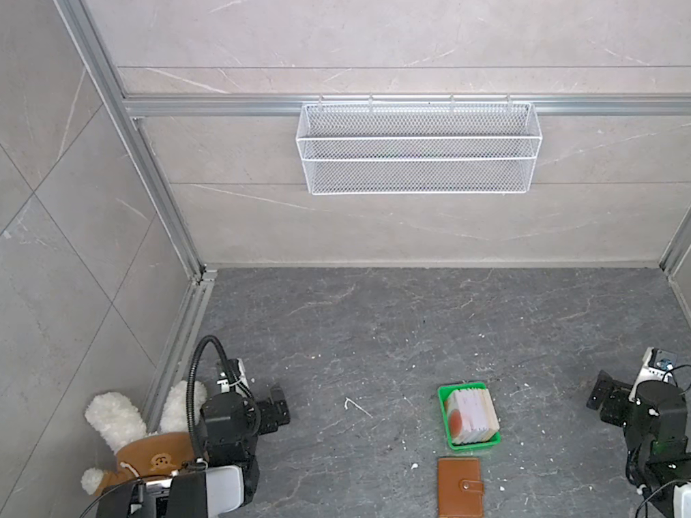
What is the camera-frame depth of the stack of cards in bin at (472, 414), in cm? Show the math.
Edge pixels: (467, 388), (477, 440)
True span ≈ 9.7 cm
Apparent span = sqrt((477 - 467)^2 + (440 - 388)^2) = 53 px
Focal length ≈ 500 px
Distance = focal length * true span / apparent span = 500 * 9.7 / 53 = 91.5 cm
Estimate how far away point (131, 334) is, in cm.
100.4
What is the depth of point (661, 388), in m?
0.685
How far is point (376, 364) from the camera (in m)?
1.051
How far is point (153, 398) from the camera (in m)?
1.058
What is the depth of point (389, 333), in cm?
110.5
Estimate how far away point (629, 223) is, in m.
1.172
